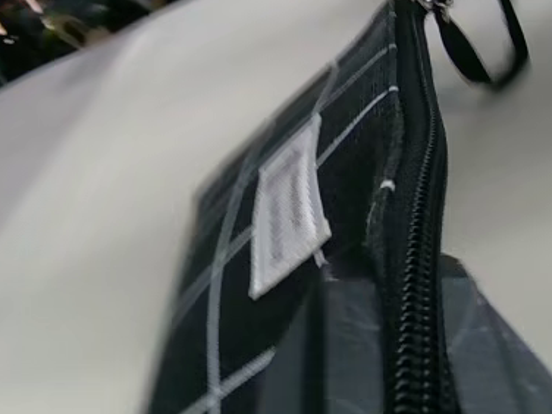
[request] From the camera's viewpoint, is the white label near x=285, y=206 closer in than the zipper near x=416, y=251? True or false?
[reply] False
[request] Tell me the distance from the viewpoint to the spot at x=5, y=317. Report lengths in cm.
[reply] 28.8 cm
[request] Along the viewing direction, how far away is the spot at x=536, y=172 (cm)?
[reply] 18.8 cm
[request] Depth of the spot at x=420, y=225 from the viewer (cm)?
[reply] 8.8 cm
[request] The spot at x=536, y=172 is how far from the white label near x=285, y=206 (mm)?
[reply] 90 mm
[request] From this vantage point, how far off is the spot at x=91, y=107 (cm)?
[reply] 50.1 cm
